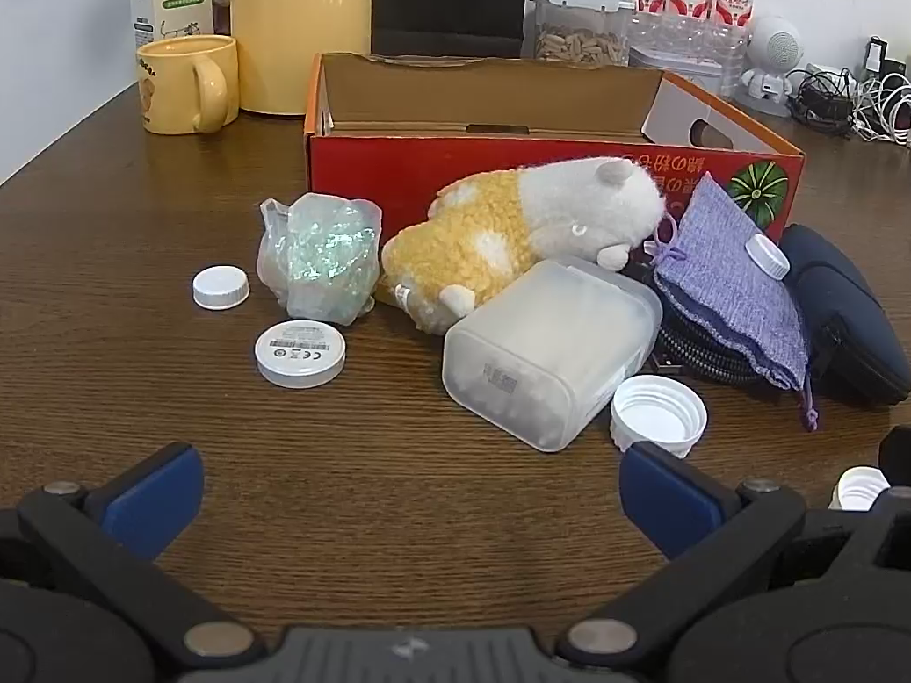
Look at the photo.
Input: Would you need to subtract from the round white disc's x-coordinate to reach the centre's x?
1) no 2) yes
Output: 1) no
Input: Dragging the mouse pointer from the plush hamster to the round white disc in this image, which way would it move, right or left?
1) right 2) left
Output: 2) left
